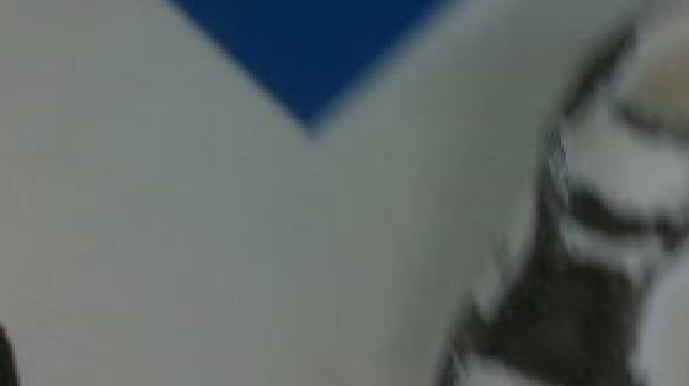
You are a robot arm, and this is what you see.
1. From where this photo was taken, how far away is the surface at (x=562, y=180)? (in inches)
11.5 inches
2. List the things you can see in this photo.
pale grey surface, blue pointed shape, blurry black-and-white object, dark edge
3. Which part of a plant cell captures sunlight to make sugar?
the chloroplast
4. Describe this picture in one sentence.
A blurry close-up shows a plain, light-coloured surface with a blue corner pointing down from the top and an unclear dark-and-white patterned object on the right.
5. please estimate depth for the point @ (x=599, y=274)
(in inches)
11.3 inches
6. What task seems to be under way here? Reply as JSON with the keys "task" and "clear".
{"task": "unknown, the view is too blurry and close to tell", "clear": false}
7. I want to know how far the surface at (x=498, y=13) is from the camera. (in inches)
14.1 inches
